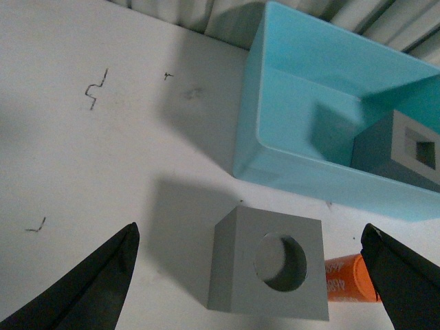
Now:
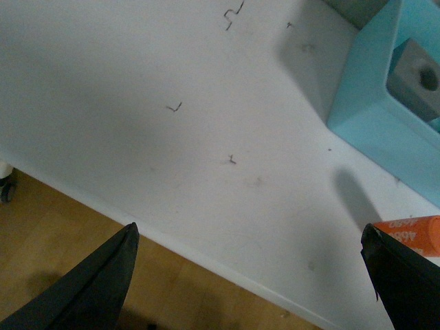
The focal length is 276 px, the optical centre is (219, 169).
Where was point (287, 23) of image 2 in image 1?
[164, 74]
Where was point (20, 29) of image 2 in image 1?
out of view
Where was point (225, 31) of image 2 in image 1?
[89, 111]
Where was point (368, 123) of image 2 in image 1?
[266, 168]
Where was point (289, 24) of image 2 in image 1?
[166, 74]
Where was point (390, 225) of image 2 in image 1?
[325, 272]
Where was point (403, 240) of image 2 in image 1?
[336, 289]
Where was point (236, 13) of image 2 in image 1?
[100, 85]
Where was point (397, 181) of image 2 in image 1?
[329, 204]
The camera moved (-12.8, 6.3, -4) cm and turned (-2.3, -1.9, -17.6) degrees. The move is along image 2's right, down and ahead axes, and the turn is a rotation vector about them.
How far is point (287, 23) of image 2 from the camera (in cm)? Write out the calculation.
Same point in image 1: (164, 74)
Lens distortion: small
With the camera's turn undone = (164, 74) rotated by (2.3, 1.9, 17.6) degrees = (206, 51)
Shift in x = 206 − 287 = -81 px
Pixels from centre = 206 − 219 = -13 px
Depth = (focal length × move right − pixels from centre × move ahead) / shift = (276 × (-12.8) − (-13) × (-4)) / (-81) = (-3532.8 − 52) / (-81) = -3584.8 / (-81) = 44.3 cm
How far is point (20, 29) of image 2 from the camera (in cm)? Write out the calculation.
Same point in image 1: out of view, so can't triangulate
Depth ≈ 28.4 cm
